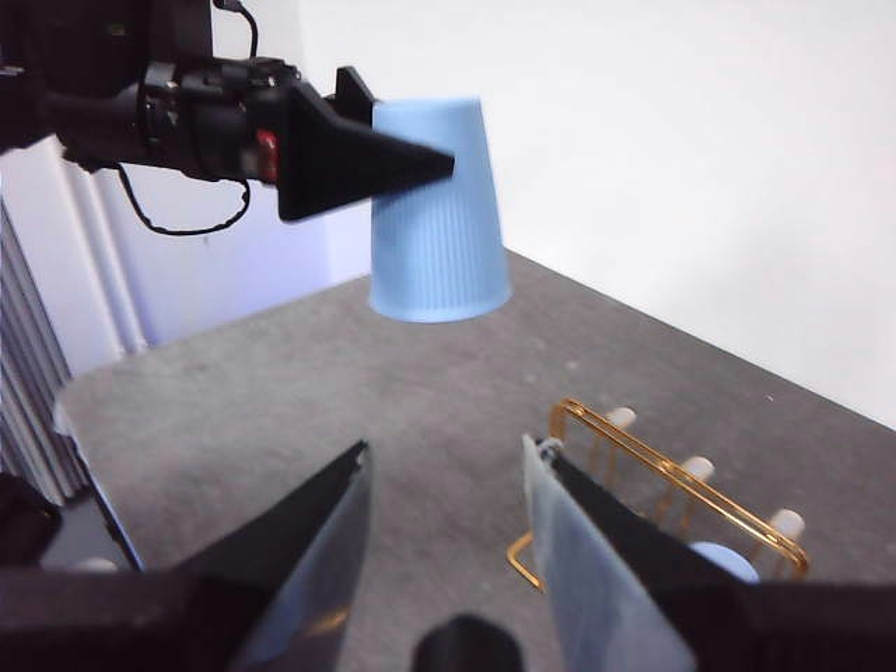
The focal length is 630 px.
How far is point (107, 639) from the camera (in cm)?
5.2
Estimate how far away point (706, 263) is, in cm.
89.5
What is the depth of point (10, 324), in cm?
127.3
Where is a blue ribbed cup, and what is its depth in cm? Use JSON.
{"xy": [440, 259], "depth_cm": 31.4}
